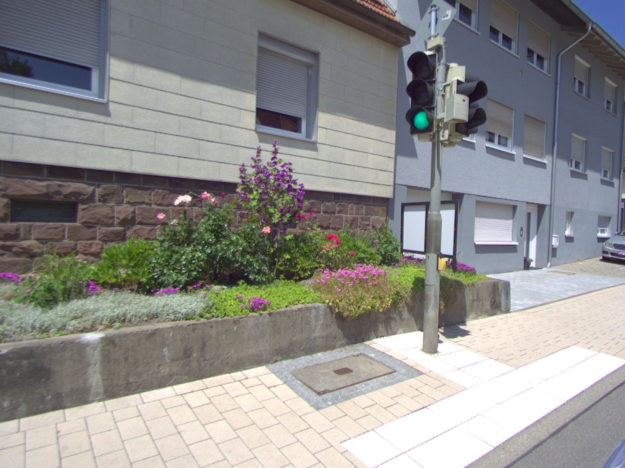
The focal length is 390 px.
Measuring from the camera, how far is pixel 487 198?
10557 mm

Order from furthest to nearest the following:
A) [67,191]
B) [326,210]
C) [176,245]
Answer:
[326,210]
[67,191]
[176,245]

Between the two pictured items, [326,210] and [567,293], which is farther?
[567,293]

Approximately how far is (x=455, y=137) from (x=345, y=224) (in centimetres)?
340

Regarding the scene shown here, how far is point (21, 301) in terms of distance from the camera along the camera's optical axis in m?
3.56

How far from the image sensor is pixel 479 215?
10.6m

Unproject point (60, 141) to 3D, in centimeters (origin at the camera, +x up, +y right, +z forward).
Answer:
(108, -303, 490)

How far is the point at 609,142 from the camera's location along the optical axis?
15600mm

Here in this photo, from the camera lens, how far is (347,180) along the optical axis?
754 centimetres

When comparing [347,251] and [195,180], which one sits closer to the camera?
[347,251]

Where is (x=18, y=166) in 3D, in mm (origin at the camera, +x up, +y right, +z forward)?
(744, -3361, 4677)

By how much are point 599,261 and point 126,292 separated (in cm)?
1573

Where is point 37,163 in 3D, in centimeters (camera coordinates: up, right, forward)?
(80, -322, 480)

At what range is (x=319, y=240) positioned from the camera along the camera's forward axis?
5802mm

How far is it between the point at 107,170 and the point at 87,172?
23cm

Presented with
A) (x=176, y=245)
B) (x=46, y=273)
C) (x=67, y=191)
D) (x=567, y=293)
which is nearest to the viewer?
(x=46, y=273)

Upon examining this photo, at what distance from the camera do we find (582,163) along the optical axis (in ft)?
47.9

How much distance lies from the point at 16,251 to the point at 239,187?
262 centimetres

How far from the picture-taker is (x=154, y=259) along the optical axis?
4.32 meters

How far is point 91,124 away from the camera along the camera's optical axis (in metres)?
5.08

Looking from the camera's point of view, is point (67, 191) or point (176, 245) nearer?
point (176, 245)

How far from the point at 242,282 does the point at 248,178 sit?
1.46 metres

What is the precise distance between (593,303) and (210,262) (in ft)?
23.3
